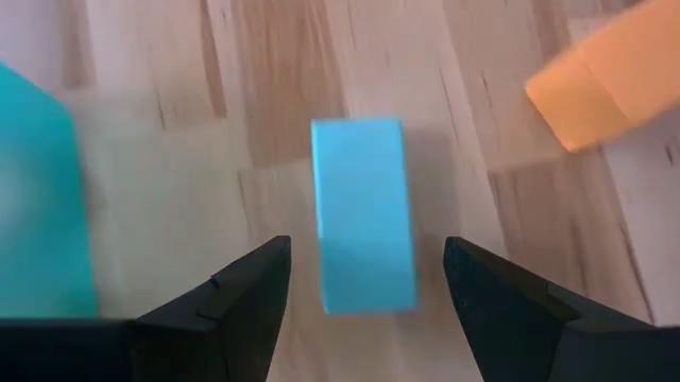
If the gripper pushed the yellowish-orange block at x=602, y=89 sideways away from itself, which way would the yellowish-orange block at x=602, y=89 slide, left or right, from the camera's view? right
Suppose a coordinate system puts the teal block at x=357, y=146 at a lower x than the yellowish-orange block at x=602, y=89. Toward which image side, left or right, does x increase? right
